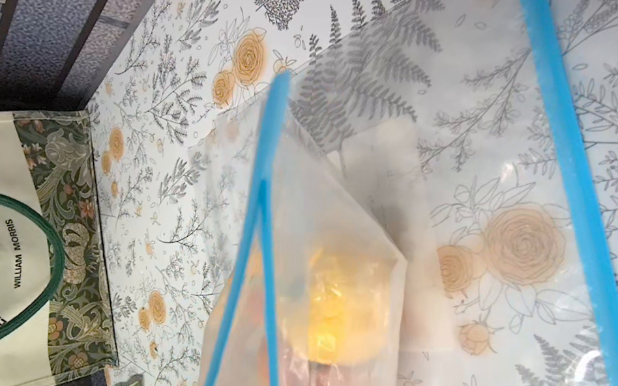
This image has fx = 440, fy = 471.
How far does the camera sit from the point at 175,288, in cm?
47.2 cm.
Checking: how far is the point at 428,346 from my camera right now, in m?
Close to 0.278 m.
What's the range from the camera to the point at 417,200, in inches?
Close to 11.2 in.
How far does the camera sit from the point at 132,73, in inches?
20.5 in from the camera.
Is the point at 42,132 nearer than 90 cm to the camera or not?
yes
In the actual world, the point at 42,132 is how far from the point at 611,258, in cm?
That's roughly 60.7 cm.
